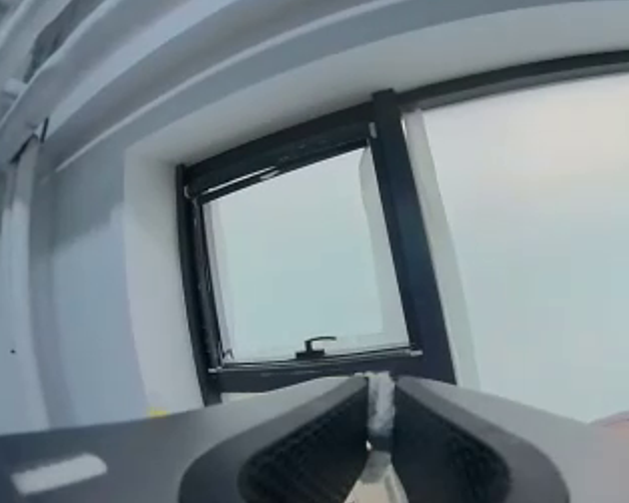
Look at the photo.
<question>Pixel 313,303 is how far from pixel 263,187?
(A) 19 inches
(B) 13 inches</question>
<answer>(A)</answer>
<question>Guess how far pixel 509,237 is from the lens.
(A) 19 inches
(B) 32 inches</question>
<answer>(B)</answer>
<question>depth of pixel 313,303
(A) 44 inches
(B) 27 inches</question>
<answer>(A)</answer>
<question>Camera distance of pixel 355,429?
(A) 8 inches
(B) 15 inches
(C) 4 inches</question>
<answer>(C)</answer>
